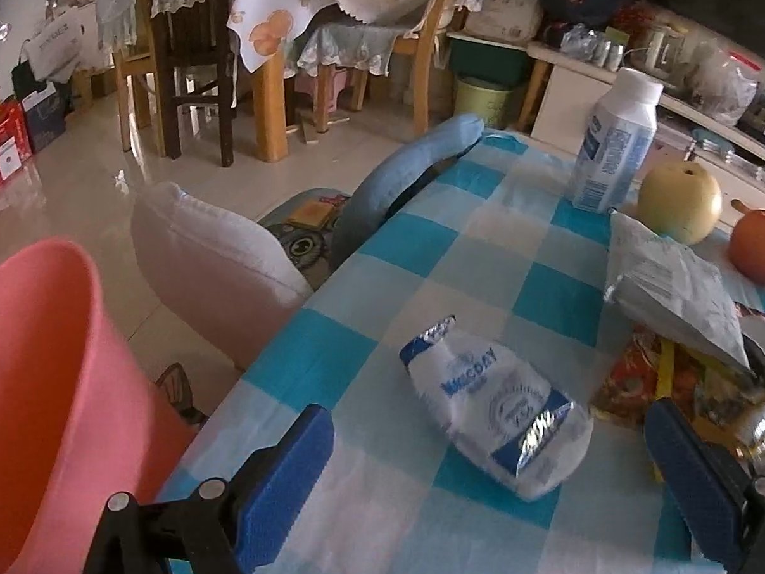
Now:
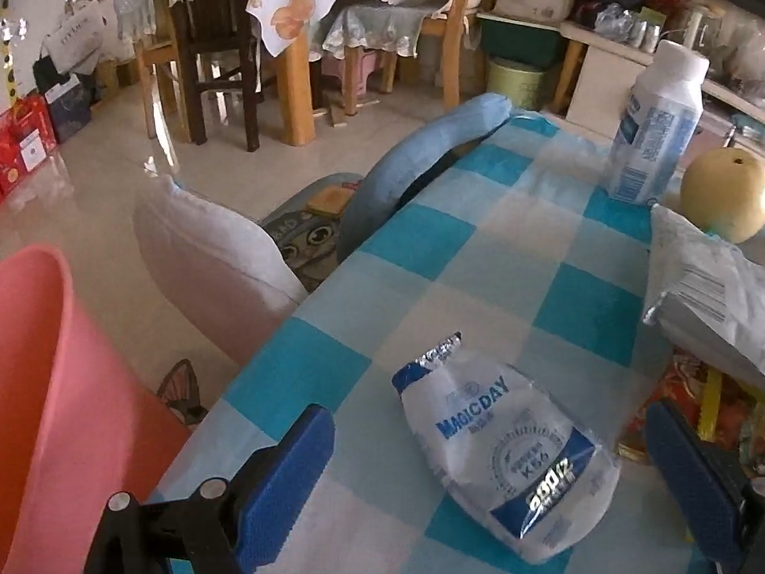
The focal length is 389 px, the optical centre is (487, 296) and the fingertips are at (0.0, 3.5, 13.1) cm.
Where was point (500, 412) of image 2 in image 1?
[491, 376]
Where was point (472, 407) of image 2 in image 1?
[468, 372]
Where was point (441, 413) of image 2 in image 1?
[444, 376]
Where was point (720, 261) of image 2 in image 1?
[669, 255]
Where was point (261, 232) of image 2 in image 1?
[269, 235]
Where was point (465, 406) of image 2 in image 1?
[463, 372]
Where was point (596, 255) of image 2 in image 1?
[563, 255]
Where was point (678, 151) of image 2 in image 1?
[635, 166]
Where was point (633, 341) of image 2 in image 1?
[597, 327]
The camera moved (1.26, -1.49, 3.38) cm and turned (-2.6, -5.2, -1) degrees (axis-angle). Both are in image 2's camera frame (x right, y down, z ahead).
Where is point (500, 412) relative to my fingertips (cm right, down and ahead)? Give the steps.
Match in image 1: (491, 376)
Lens distortion: small
Without the rotation = (491, 376) rotated by (2.6, 5.2, 1) degrees = (525, 358)
Disparity in y = 358 - 412 = -54 px
Pixels from centre = 358 - 296 = 62 px
Depth = (focal length * move down - pixels from centre * move ahead) / disparity = (389 * (-1.49) - 62 * 3.38) / (-54) = (-579.61 - 209.56) / (-54) = -789.17 / (-54) = 14.6 cm
Right of the camera = (x - centre x) * depth / focal length = (500 - 487) * 14.6 / 389 = 0.5 cm
Down from the camera = (y - centre y) * depth / focal length = (412 - 296) * 14.6 / 389 = 4.4 cm
From the fingertips = (right, down, depth) - fingertips = (0.5, 4.4, 14.6) - (0.0, 3.5, 13.1) = (0.5, 0.9, 1.5) cm
If I closed now, would that point be between the fingertips? maybe
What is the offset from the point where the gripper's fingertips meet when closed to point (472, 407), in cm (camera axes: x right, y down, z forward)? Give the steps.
Match in image 1: (468, 372)
Lens distortion: small
Without the rotation = (468, 372) rotated by (2.6, 5.2, 1) degrees = (502, 354)
Disparity in y = 354 - 407 = -53 px
Pixels from centre = 354 - 296 = 58 px
Depth = (focal length * move down - pixels from centre * move ahead) / disparity = (389 * (-1.49) - 58 * 3.38) / (-53) = (-579.61 - 196.04) / (-53) = -775.65 / (-53) = 14.6 cm
Right of the camera = (x - centre x) * depth / focal length = (472 - 487) * 14.6 / 389 = -0.6 cm
Down from the camera = (y - centre y) * depth / focal length = (407 - 296) * 14.6 / 389 = 4.2 cm
From the fingertips = (right, down, depth) - fingertips = (-0.6, 4.2, 14.6) - (0.0, 3.5, 13.1) = (-0.6, 0.7, 1.5) cm
If I closed now, would that point be between the fingertips? maybe
